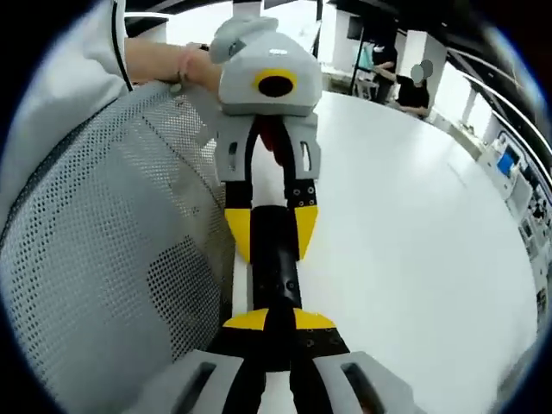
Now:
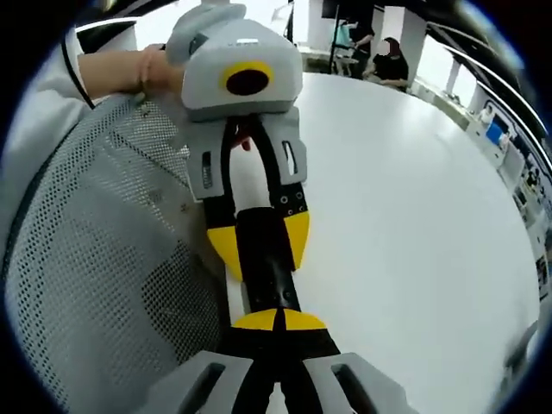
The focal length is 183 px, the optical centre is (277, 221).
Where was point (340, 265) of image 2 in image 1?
[343, 265]
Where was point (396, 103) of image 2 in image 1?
[411, 129]
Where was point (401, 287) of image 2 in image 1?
[401, 295]
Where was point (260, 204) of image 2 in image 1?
[273, 202]
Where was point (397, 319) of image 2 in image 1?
[394, 325]
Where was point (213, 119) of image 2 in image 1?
[243, 114]
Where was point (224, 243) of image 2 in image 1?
[238, 222]
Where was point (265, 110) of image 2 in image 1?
[288, 113]
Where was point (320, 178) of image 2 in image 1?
[332, 186]
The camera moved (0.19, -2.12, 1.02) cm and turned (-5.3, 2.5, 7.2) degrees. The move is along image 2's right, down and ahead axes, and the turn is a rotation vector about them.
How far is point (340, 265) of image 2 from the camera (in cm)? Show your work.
Same point in image 1: (343, 265)
Lens distortion: small
Corrected for the turn = (343, 265) rotated by (5.3, -2.5, -7.2) degrees = (337, 239)
Shift in y = 239 - 265 = -26 px
Pixels from centre = 239 - 221 = 18 px
Depth = (focal length * move down - pixels from centre * move ahead) / shift = (183 * (-2.12) - 18 * 1.02) / (-26) = (-387.96 - 18.36) / (-26) = -406.32 / (-26) = 15.6 cm
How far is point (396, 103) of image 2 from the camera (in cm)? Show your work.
Same point in image 1: (411, 129)
Lens distortion: too large to triangulate
Depth by eye: about 43.7 cm
